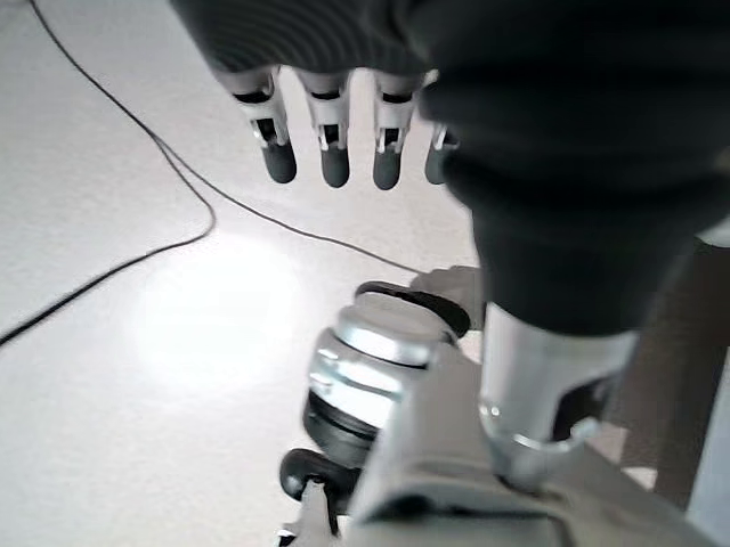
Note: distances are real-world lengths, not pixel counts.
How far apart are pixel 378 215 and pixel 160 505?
24.88 inches

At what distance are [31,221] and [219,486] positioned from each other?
1.998ft

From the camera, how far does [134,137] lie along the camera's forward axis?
26.51 inches

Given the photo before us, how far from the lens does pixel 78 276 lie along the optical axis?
2.186 ft

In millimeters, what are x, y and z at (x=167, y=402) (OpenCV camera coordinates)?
(-339, 190, 632)

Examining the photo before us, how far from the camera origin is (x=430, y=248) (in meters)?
0.625

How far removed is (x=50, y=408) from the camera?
65.5cm

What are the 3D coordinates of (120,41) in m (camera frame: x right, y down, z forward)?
(-0.456, -0.490, 0.691)

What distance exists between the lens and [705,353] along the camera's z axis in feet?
1.827

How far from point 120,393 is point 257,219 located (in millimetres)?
402

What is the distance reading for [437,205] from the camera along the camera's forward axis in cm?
63.0

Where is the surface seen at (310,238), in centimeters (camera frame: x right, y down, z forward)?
(-8.5, -10.6, 63.5)

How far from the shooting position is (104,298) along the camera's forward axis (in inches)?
25.99

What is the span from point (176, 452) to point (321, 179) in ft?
1.815

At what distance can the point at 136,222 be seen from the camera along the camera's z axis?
662 millimetres

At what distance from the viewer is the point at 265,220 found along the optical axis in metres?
0.643

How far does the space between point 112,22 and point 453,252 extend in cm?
79.2

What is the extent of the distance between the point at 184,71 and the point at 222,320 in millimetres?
474
